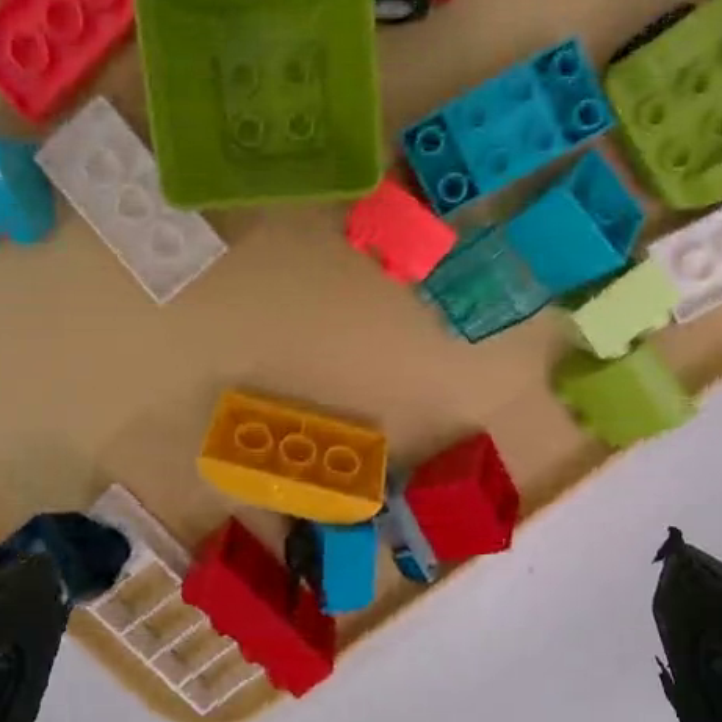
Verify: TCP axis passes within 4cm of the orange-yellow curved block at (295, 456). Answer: Nope
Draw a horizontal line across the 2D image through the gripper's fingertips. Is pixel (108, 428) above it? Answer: Yep
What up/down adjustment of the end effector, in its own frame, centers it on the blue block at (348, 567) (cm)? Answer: Down: 8.9cm
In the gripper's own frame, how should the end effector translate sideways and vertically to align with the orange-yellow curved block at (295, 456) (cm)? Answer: Left: 2.3cm and down: 5.6cm
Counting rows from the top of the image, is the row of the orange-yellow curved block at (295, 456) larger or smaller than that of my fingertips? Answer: Smaller
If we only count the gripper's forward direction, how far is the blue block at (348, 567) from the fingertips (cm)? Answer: 9.3cm
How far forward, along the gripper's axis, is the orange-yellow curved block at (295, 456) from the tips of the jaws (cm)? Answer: 11.4cm
